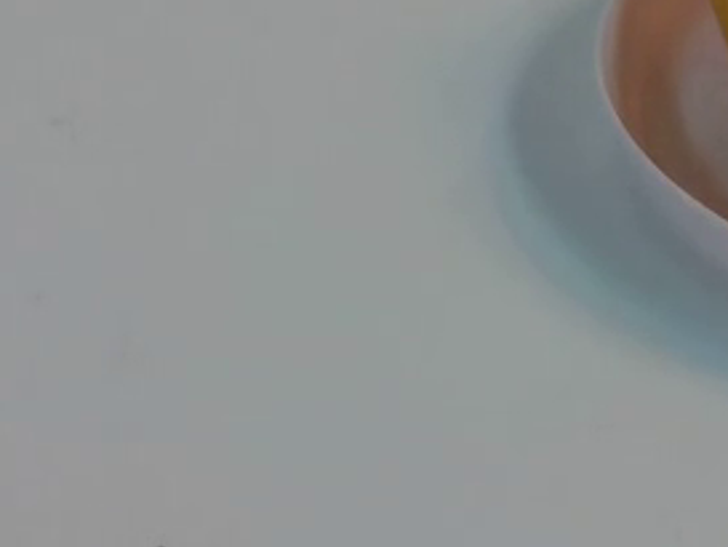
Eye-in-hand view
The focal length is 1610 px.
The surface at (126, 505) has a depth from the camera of 12 in.
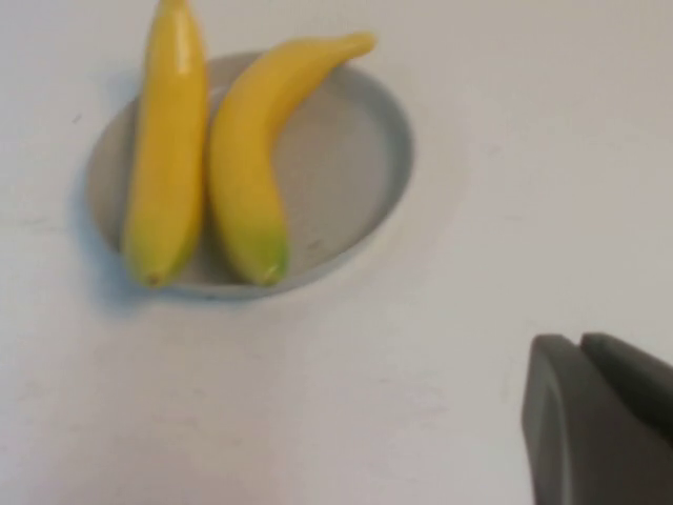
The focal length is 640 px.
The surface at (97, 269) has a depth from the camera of 14 in.
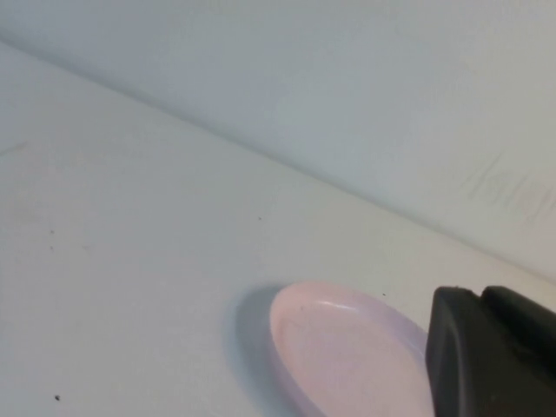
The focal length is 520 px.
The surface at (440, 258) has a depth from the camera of 27 in.
